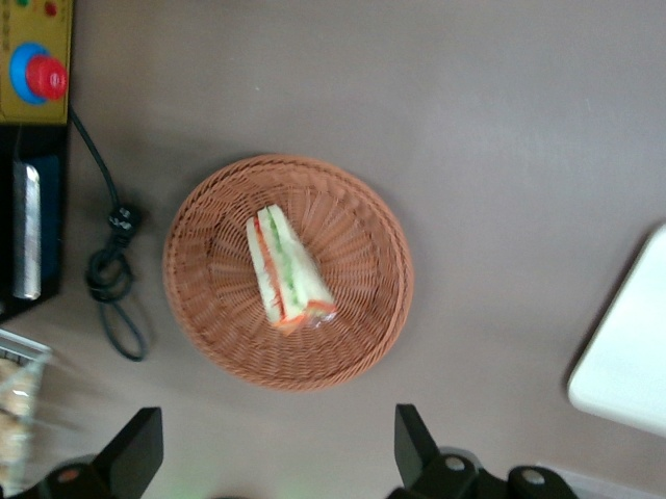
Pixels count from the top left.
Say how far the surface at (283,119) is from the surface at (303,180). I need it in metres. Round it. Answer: 0.08
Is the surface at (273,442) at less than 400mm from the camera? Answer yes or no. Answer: no
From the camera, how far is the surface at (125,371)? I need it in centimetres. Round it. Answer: 58
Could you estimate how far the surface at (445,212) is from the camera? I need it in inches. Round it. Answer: 19
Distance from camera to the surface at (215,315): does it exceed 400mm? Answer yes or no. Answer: yes
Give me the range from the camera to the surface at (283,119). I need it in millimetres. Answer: 474
